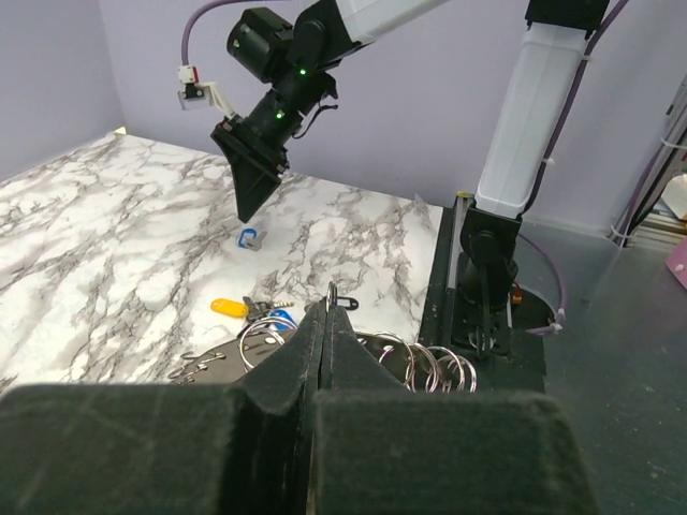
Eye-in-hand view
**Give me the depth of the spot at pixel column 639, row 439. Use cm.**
43.3 centimeters

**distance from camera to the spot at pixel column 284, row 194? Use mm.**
758 millimeters

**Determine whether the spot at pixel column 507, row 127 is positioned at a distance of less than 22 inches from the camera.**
yes

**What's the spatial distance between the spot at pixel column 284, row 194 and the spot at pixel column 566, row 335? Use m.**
0.501 meters

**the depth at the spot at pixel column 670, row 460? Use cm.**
41.7 centimeters

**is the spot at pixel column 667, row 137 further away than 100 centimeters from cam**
no

